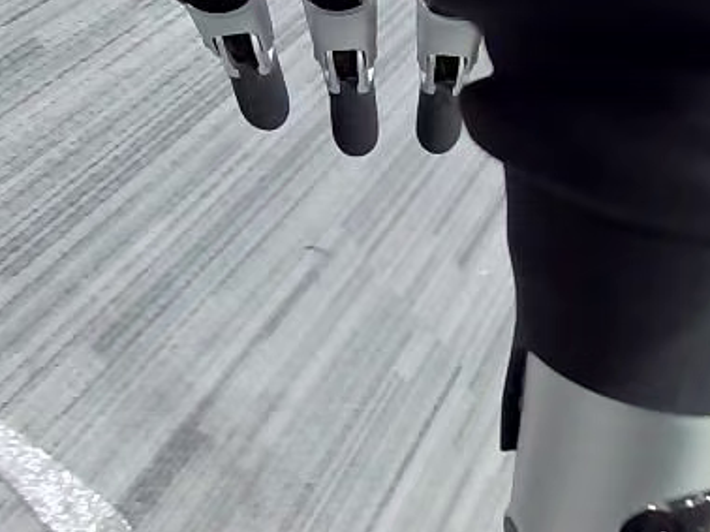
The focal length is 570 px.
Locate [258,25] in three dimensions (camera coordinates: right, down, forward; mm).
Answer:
(-21, -53, 127)

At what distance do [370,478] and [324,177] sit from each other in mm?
373

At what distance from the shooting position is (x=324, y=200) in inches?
28.62

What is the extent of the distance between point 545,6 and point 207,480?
65.5 centimetres

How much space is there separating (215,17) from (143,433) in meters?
0.553

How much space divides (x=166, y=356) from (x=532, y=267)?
611 mm

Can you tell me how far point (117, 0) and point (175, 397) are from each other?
416 mm

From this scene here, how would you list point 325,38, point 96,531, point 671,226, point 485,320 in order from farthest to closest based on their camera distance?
point 485,320 > point 96,531 > point 325,38 > point 671,226

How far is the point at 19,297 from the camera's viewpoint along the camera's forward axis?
1.890 ft

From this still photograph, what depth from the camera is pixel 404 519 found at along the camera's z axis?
0.741m

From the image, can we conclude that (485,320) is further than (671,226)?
Yes

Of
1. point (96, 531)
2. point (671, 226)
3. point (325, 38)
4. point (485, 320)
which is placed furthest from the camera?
point (485, 320)

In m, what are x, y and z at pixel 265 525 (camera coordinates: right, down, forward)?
(-0.088, 0.273, 0.659)

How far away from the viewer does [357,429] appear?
722mm

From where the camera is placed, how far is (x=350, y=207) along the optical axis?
744mm

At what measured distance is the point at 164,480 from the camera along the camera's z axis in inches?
24.31

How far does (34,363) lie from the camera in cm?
57.7

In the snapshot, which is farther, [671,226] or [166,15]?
[166,15]

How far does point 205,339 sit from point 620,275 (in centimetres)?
62.6

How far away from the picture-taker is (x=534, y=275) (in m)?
0.059

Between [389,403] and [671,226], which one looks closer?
[671,226]

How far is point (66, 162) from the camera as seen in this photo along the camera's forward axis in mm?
603

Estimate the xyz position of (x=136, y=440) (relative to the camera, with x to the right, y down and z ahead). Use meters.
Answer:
(-0.201, 0.164, 0.609)
